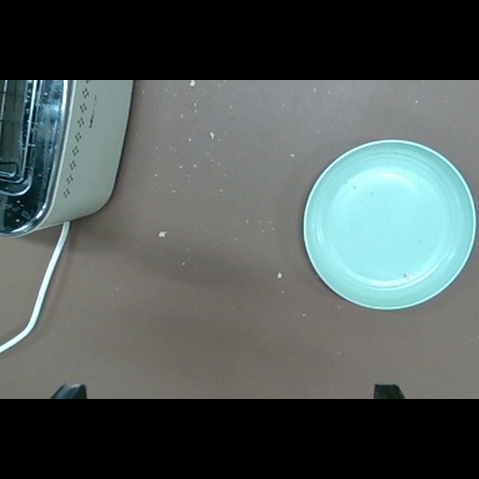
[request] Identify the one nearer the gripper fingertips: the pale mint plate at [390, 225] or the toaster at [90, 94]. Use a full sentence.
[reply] Of the pale mint plate at [390, 225] and the toaster at [90, 94], the one the claw is nearest to is the toaster.
